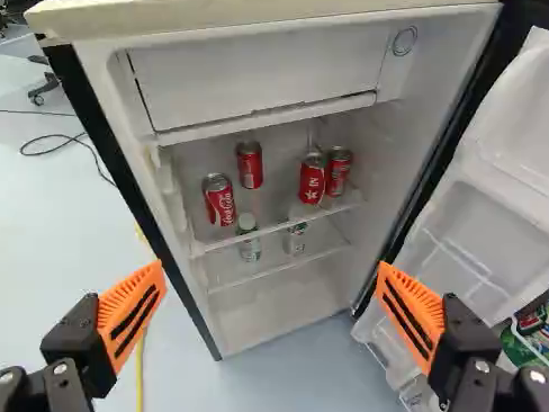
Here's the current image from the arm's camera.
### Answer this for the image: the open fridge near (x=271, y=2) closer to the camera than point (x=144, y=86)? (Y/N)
Y.

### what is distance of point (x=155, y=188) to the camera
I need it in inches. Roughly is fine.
I'd say 12in.

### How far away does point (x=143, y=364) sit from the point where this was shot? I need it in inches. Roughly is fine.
It's roughly 28in from the lens.

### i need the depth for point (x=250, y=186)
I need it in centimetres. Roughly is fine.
About 63cm from the camera.

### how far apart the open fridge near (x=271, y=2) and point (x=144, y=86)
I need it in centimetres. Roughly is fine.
16cm or so.

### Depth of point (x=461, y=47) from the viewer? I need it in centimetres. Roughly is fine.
The depth is 34cm.

